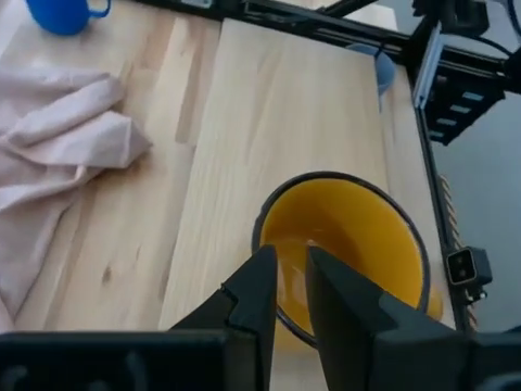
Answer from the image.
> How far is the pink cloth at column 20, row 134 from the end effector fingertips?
43.3cm
